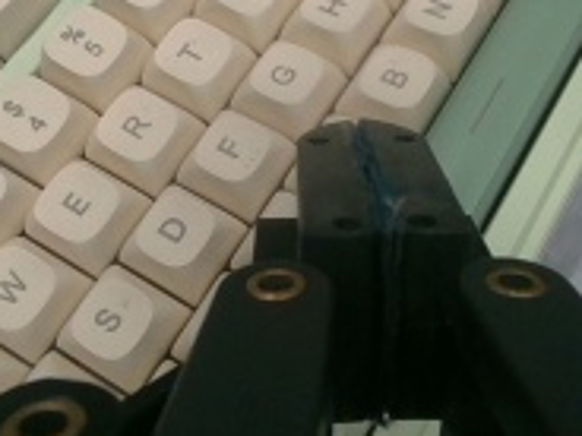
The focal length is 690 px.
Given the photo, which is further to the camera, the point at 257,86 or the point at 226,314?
the point at 257,86

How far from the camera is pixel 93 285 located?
12.5cm

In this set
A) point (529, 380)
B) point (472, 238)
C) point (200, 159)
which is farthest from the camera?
point (200, 159)

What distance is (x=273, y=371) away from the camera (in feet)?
0.212

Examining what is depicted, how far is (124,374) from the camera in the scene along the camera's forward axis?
11.6 centimetres

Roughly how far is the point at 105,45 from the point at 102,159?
0.023 metres

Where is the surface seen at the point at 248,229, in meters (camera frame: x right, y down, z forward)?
(-0.008, 0.002, 0.126)

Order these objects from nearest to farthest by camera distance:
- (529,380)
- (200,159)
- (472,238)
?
(529,380)
(472,238)
(200,159)

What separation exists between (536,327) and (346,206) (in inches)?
1.18

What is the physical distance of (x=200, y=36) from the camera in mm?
138

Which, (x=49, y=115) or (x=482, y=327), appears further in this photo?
(x=49, y=115)

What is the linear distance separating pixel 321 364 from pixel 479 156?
7.1 cm

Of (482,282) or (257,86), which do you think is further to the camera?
(257,86)

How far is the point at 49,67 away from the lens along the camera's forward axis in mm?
138

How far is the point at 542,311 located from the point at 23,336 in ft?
0.288

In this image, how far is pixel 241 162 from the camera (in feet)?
0.418

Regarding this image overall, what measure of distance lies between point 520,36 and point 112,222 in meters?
0.086

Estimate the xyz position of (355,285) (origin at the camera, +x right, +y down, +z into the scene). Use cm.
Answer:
(0.8, 0.8, 8.5)

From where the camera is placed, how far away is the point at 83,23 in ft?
0.454

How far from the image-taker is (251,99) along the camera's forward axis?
0.133 metres

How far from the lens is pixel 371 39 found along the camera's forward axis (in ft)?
0.459

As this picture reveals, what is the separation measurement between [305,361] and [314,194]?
3.3 cm

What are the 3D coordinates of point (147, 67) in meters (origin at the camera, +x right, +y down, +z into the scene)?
(-0.029, -0.030, 0.138)
